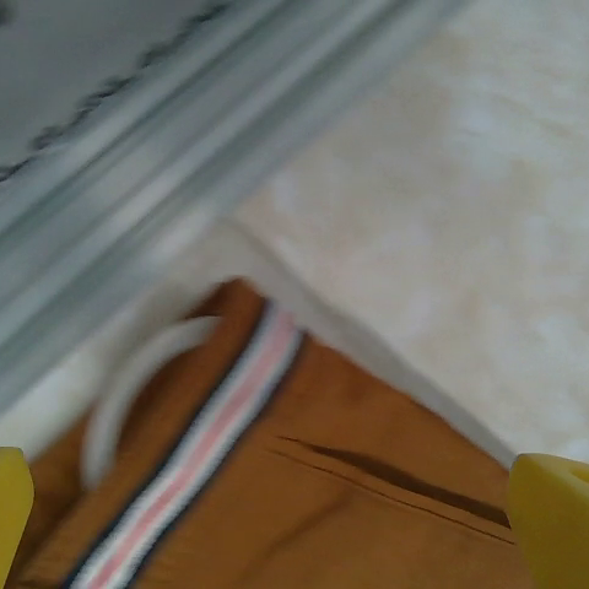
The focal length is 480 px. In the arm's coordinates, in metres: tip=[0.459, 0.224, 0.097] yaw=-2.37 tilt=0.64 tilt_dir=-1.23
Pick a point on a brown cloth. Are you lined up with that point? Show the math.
Brown cloth: at (345, 487)
Spot straight below the gripper: (202, 421)
Gap right in the picture: about 0.048 m
Gap up in the picture: about -0.022 m
Picture right, in the arm's axes = (cos(yaw), sin(yaw)) = (cos(-2.37), sin(-2.37)) = (-0.717, -0.697)
Picture up, in the arm's axes = (-sin(yaw), cos(yaw)) = (0.697, -0.717)
Move = gap right * picture right + gap up * picture up = 0.048 * (-0.717, -0.697) + (-0.022) * (0.697, -0.717) = (-0.050, -0.018) m
Target = tip + move = (0.459, 0.224) + (-0.050, -0.018) = (0.409, 0.206) m
Distance to move = sqrt((-0.050)^2 + (-0.018)^2) = 0.053 m
Lined up (within 0.02 m)? 0.053 >= 0.02, so no
